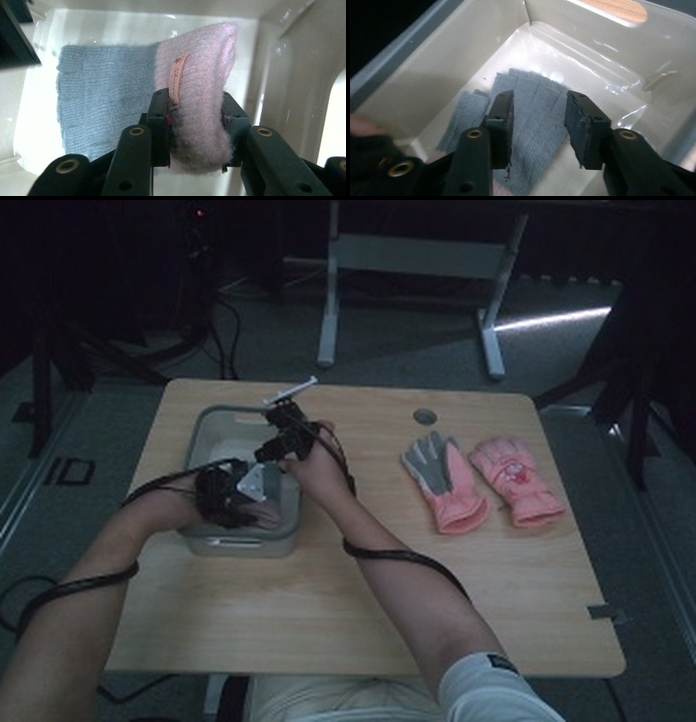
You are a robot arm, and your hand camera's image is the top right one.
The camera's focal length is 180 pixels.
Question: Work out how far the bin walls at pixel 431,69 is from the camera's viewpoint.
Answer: about 0.177 m

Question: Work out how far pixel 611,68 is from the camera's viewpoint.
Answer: about 0.186 m

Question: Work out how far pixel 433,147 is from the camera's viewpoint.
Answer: about 0.202 m

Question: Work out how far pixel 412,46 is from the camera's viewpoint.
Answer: about 0.154 m

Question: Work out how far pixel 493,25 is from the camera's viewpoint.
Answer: about 0.202 m

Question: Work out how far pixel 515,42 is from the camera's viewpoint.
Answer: about 0.224 m

